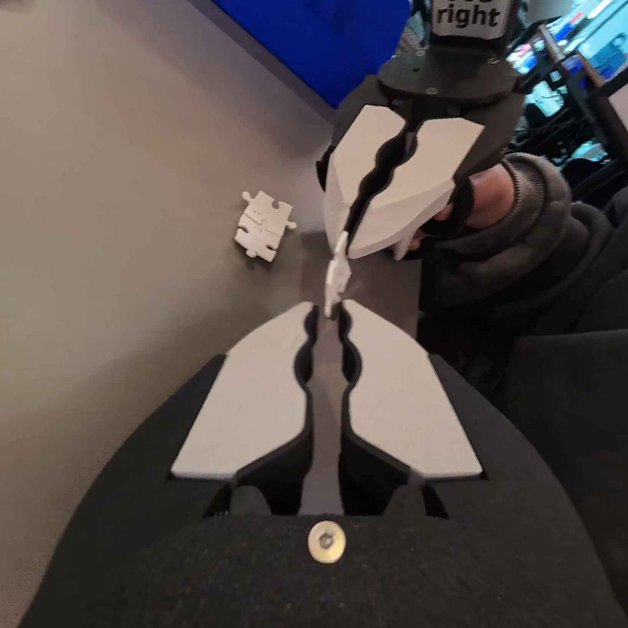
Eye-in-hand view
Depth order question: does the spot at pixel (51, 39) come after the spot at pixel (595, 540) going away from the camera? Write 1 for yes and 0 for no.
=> 1
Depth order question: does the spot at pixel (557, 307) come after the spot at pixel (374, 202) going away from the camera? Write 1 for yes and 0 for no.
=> 1
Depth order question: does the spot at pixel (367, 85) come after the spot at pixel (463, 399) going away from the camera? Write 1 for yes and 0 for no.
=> 1
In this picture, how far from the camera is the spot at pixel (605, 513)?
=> approximately 157mm
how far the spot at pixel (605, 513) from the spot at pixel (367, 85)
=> approximately 277mm
